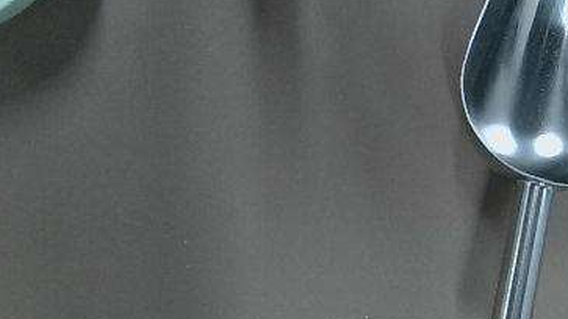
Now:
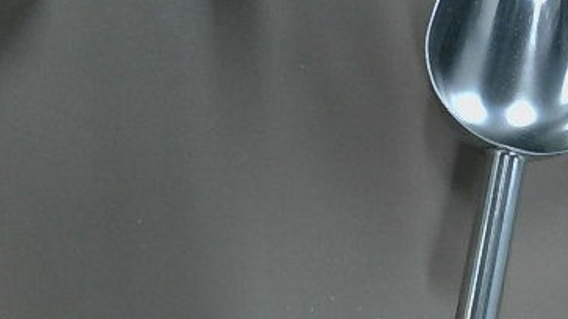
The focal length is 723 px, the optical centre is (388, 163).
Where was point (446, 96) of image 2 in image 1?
[479, 128]
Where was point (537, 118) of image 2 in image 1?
[563, 148]
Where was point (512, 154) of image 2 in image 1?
[542, 184]
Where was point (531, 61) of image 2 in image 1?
[557, 94]
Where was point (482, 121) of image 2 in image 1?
[512, 152]
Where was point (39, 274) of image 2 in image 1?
[91, 292]
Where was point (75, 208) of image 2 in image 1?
[125, 230]
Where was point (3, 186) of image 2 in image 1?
[57, 208]
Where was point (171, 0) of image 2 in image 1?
[217, 33]
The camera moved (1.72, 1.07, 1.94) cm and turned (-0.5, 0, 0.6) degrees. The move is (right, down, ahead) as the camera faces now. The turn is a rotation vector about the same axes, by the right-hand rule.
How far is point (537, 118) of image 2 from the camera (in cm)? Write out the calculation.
Match in image 1: (563, 148)
Lens distortion: small
With the camera's turn undone = (563, 148) rotated by (0.5, 0, -0.6) degrees = (563, 140)
Shift in x = 563 - 537 = 26 px
Pixels from centre = 563 - 388 = 175 px
Depth = (focal length · move right - pixels from centre · move ahead) / shift = (723 · 1.72 - 175 · 1.94) / 26 = (1243.56 - 339.5) / 26 = 904.06 / 26 = 34.8 cm
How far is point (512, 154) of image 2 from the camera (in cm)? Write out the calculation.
Match in image 1: (542, 184)
Lens distortion: small
With the camera's turn undone = (542, 184) rotated by (0.5, 0, -0.6) degrees = (542, 176)
Shift in x = 542 - 512 = 30 px
Pixels from centre = 542 - 388 = 154 px
Depth = (focal length · move right - pixels from centre · move ahead) / shift = (723 · 1.72 - 154 · 1.94) / 30 = (1243.56 - 298.76) / 30 = 944.8 / 30 = 31.5 cm
